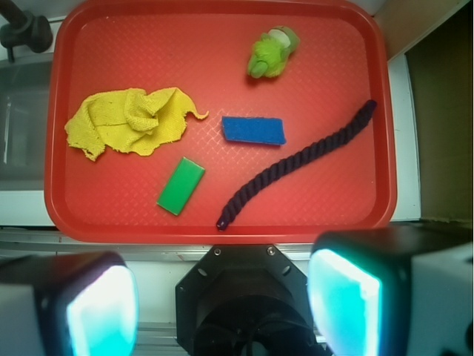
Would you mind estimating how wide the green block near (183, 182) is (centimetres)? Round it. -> 3 centimetres
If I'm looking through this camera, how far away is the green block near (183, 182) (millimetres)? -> 271 millimetres
